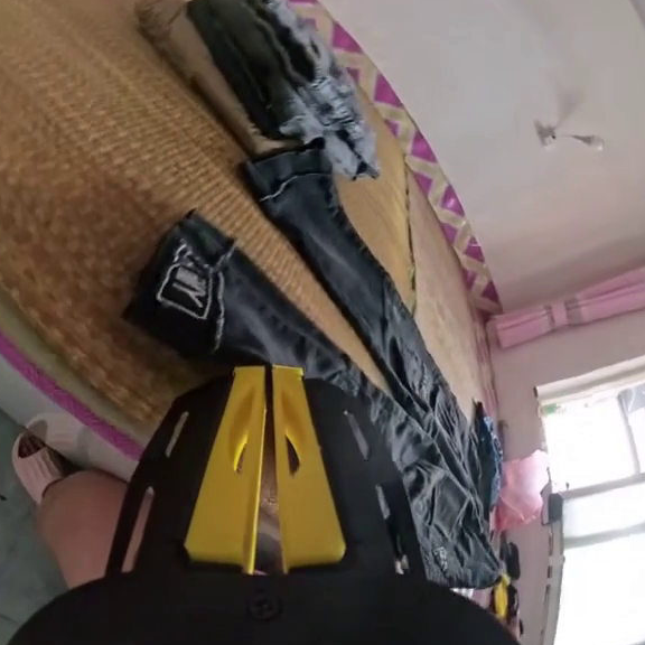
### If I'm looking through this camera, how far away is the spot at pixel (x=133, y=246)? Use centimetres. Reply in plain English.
I'd estimate 28cm.

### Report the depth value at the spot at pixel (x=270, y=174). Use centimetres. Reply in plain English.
The depth is 50cm.

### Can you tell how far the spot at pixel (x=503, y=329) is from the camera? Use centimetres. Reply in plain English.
306cm or so.

